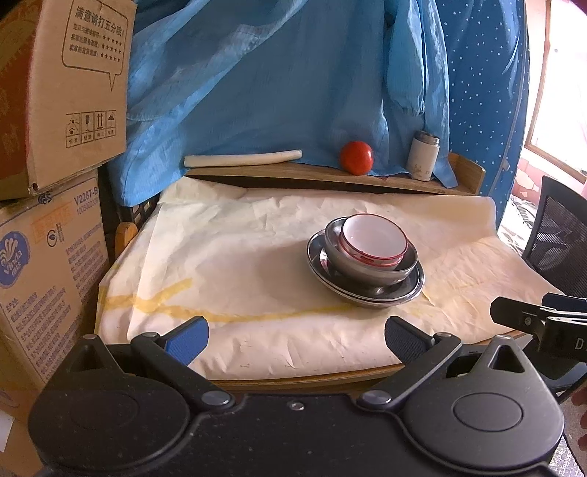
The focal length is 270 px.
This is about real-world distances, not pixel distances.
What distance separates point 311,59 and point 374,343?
49.8 cm

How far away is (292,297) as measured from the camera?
328 millimetres

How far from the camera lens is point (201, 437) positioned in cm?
4.5

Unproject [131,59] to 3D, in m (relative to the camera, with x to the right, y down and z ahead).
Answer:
(-0.190, -0.223, 0.222)

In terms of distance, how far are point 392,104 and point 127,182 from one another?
20.94 inches

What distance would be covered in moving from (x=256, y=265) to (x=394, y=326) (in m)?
0.263

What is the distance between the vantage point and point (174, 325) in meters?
0.254

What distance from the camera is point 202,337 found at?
0.426 feet

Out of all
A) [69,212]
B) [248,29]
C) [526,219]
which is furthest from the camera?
[526,219]

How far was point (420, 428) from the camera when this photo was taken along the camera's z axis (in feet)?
0.149

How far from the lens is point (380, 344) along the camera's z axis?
10.55 inches

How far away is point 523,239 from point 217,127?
68.53 inches

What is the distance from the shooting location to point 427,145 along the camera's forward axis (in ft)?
1.720

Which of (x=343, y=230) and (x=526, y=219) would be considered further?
(x=526, y=219)

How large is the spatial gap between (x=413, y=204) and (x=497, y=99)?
0.400 meters

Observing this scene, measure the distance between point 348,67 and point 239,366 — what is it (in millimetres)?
528

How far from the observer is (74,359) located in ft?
0.222

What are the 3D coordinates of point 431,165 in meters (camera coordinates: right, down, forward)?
(0.315, -0.193, 0.552)

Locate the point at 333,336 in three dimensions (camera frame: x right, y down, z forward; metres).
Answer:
(0.040, 0.087, 0.269)

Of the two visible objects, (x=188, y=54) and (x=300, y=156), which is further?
(x=300, y=156)

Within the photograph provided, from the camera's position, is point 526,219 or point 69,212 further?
point 526,219

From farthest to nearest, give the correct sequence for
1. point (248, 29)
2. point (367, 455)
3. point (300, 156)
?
point (300, 156), point (248, 29), point (367, 455)

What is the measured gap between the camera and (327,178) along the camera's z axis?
1.698 ft
